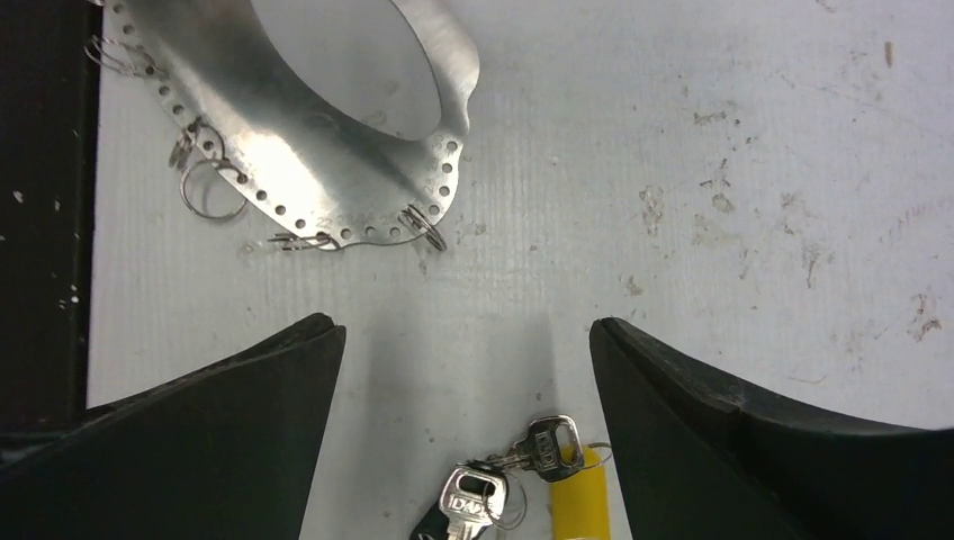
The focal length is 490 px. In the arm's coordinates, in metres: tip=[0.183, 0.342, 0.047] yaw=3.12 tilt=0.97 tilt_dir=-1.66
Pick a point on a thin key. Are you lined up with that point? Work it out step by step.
Thin key: at (471, 483)
Spot straight below the gripper: (454, 325)
Gap right in the image ≈ 0.006 m
Gap up in the image ≈ -0.061 m
Image right, in the arm's axes = (cos(yaw), sin(yaw)) = (cos(3.12), sin(3.12)) = (-1.000, 0.022)
Image up, in the arm's axes = (-sin(yaw), cos(yaw)) = (-0.022, -1.000)
Move = gap right × image right + gap up × image up = 0.006 × (-1.000, 0.022) + (-0.061) × (-0.022, -1.000) = (-0.005, 0.061) m
Goal = tip + move = (0.183, 0.342) + (-0.005, 0.061) = (0.178, 0.403) m
Length of the move = √((-0.005)² + 0.061²) = 0.061 m
Lined up (within 0.02 m)? 0.061 ≥ 0.02, so no
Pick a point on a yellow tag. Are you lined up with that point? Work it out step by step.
Yellow tag: at (577, 494)
Spot straight below the gripper: (454, 325)
Gap right in the image ≈ 0.048 m
Gap up in the image ≈ -0.067 m
Image right, in the arm's axes = (cos(yaw), sin(yaw)) = (cos(3.12), sin(3.12)) = (-1.000, 0.022)
Image up, in the arm's axes = (-sin(yaw), cos(yaw)) = (-0.022, -1.000)
Move = gap right × image right + gap up × image up = 0.048 × (-1.000, 0.022) + (-0.067) × (-0.022, -1.000) = (-0.047, 0.068) m
Goal = tip + move = (0.183, 0.342) + (-0.047, 0.068) = (0.136, 0.410) m
Length of the move = √((-0.047)² + 0.068²) = 0.083 m
Lined up (within 0.02 m)? 0.083 ≥ 0.02, so no
